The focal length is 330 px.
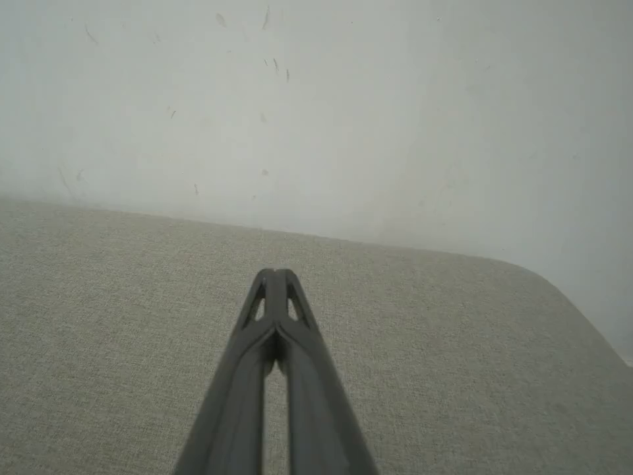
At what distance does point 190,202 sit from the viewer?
20.94 inches

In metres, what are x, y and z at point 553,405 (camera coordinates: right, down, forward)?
(0.192, 0.137, 0.282)

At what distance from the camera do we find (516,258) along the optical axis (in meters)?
0.579

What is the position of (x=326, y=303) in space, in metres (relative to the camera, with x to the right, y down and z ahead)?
(0.009, 0.066, 0.329)

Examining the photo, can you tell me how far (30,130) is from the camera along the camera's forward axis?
0.467 m

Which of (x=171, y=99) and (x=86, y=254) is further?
(x=171, y=99)

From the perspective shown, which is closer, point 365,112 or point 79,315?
point 79,315

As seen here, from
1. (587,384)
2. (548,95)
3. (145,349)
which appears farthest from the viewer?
(548,95)

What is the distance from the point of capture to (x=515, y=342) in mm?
336

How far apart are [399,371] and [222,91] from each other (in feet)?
1.306

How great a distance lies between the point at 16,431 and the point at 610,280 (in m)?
0.802

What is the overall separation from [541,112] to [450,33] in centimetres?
16.1

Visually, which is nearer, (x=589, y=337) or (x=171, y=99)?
(x=589, y=337)

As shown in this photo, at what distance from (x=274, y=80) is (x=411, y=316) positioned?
33.4cm

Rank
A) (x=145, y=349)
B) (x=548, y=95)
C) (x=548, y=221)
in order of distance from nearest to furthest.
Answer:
(x=145, y=349)
(x=548, y=95)
(x=548, y=221)

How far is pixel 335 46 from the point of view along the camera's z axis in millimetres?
401

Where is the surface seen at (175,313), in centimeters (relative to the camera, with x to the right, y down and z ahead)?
(-12.7, 6.8, 28.1)

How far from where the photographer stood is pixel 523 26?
1.281 feet

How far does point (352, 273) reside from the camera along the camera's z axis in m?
0.380

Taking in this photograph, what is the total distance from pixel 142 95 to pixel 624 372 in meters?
0.644

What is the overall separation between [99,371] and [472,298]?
0.373 meters

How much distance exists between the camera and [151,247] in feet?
1.176

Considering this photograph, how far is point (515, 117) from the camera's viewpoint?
45.0 cm
